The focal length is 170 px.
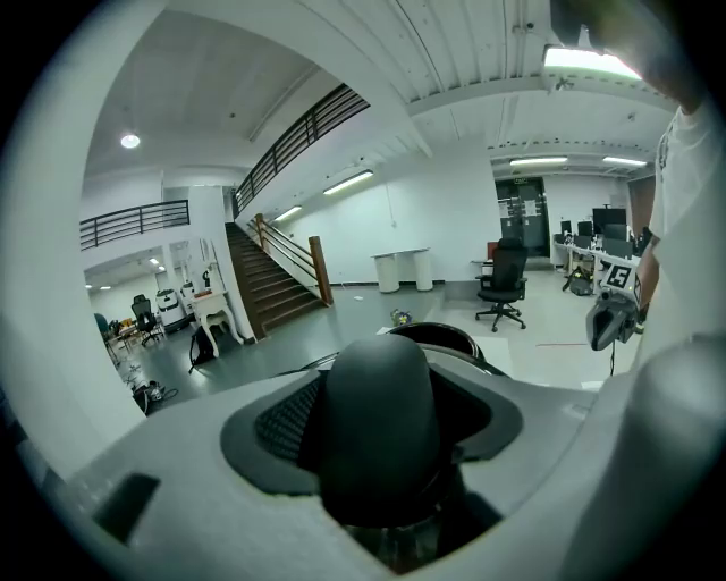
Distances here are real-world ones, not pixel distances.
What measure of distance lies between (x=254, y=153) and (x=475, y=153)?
684.5 cm

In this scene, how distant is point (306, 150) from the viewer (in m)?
2.404

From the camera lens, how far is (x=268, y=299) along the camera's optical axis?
271.3cm

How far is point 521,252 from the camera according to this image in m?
1.795

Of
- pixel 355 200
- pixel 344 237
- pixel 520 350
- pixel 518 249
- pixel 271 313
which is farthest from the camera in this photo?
pixel 344 237

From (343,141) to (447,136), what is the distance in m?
1.715

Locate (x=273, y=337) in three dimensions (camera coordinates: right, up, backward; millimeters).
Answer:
(-1270, -672, -2082)

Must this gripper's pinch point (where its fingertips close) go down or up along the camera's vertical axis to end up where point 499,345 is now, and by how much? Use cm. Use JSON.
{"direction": "down", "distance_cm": 17.7}

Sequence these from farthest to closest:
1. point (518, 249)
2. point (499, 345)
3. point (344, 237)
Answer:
1. point (344, 237)
2. point (518, 249)
3. point (499, 345)

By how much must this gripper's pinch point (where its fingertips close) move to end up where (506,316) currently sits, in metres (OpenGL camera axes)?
(1.831, -0.326, -1.800)

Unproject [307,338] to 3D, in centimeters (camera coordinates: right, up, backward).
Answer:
(-72.5, -61.3, -194.2)

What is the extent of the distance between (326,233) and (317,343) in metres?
3.296

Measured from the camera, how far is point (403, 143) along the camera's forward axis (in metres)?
2.371

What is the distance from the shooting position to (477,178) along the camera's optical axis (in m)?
2.319

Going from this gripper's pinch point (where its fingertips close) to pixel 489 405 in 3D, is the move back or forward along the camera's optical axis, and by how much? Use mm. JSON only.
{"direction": "back", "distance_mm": 53}

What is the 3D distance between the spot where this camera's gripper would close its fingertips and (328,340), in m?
1.866

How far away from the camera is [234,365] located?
1485 mm

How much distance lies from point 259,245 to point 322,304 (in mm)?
2634

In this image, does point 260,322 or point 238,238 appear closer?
point 260,322

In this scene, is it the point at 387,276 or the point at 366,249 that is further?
the point at 366,249

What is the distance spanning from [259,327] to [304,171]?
9.052 ft

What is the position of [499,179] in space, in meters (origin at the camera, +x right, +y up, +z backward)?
(3.484, 2.875, -3.437)

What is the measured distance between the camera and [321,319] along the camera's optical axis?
250.3cm

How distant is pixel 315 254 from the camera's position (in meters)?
2.894

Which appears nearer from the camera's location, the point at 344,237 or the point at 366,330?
the point at 366,330

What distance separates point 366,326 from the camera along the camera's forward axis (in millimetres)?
2064

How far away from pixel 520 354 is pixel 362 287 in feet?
10.782
